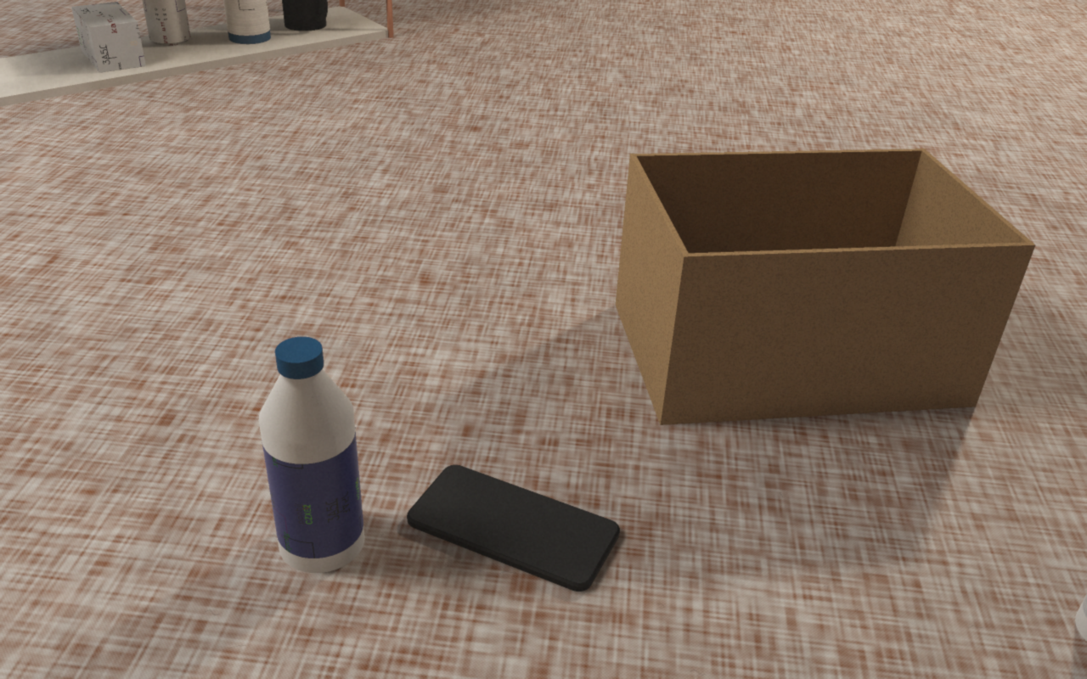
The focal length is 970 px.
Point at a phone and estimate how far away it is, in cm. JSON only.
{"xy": [515, 526], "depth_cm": 73.2}
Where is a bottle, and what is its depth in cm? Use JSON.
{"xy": [312, 462], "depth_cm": 63.9}
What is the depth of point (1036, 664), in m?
0.656
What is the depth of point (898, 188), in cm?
97.9
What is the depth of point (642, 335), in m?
0.904
